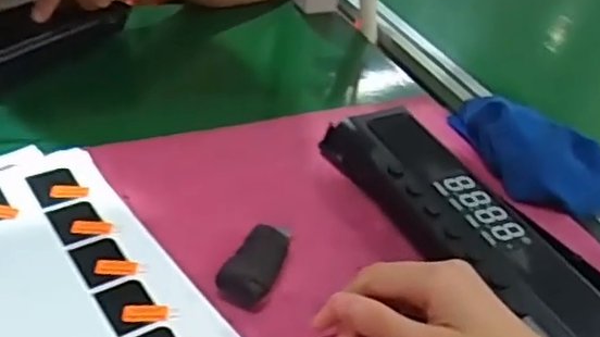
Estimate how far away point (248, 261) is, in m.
0.397
